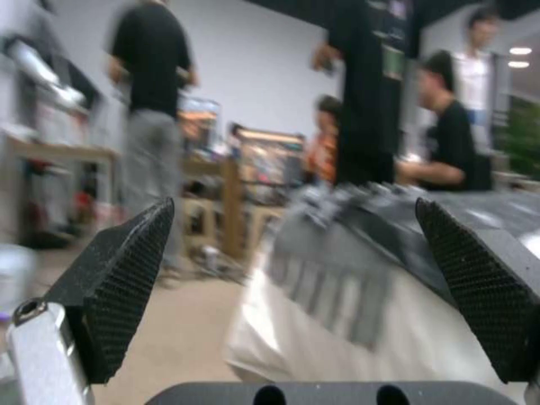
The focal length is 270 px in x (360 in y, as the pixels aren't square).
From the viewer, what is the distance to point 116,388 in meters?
0.956
